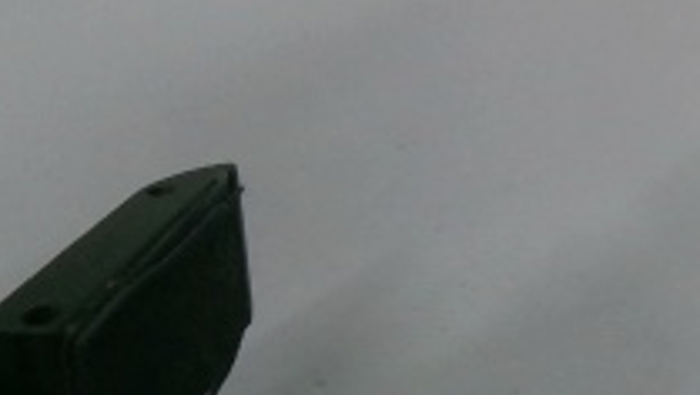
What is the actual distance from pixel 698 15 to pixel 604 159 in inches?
1.80

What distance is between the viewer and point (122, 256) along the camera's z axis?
7.6 centimetres

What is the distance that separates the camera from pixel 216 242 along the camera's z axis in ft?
0.287

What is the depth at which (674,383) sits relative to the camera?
0.372 feet

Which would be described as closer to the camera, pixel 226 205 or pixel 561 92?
pixel 226 205

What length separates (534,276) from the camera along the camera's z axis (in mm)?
126

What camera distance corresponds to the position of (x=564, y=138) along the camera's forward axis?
0.138 metres

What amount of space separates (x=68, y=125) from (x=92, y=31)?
2.4 centimetres

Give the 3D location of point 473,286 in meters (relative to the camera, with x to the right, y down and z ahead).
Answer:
(0.022, 0.015, 0.126)

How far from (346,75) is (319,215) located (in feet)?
0.107

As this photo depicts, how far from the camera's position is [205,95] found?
153 mm

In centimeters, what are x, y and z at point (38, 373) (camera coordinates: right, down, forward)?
(-2.5, 1.4, 6.6)

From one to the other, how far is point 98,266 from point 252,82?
84 millimetres

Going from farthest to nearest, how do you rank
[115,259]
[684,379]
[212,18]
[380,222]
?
[212,18], [380,222], [684,379], [115,259]

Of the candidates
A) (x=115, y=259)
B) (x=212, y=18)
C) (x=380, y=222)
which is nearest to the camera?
(x=115, y=259)

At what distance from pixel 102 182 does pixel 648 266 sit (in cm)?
10.2

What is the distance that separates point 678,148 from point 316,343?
7.7 centimetres

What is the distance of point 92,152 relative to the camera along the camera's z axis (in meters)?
0.149

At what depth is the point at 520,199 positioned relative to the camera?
0.436 feet

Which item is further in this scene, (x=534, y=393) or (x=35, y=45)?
(x=35, y=45)

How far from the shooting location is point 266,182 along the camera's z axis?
5.57 inches

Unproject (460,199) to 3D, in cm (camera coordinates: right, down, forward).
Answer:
(2.1, 0.0, 13.5)
